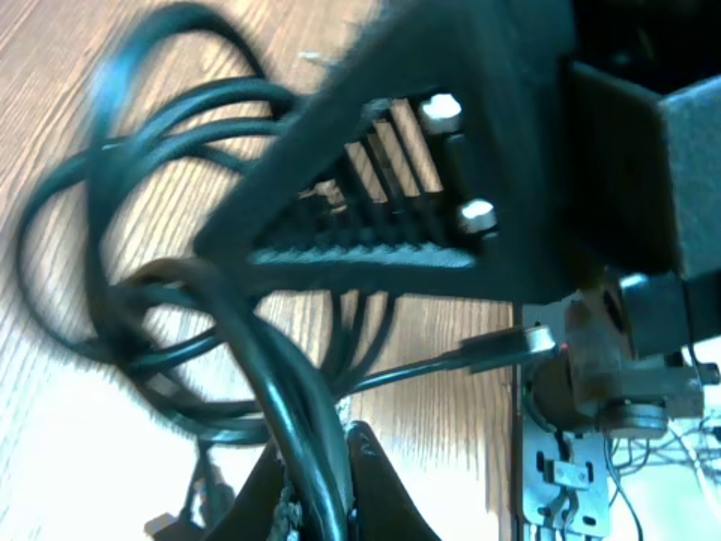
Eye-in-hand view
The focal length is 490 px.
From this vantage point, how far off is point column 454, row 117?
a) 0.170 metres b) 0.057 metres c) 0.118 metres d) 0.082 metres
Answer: d)
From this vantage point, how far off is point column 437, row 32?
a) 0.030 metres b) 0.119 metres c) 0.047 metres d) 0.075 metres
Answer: d)
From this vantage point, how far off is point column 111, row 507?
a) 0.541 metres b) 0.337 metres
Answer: b)
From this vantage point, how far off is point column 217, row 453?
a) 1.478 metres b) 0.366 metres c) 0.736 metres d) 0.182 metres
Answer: b)
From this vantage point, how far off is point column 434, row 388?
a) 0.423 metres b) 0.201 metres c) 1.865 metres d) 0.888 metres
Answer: a)
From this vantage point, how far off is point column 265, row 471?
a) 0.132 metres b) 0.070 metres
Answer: b)
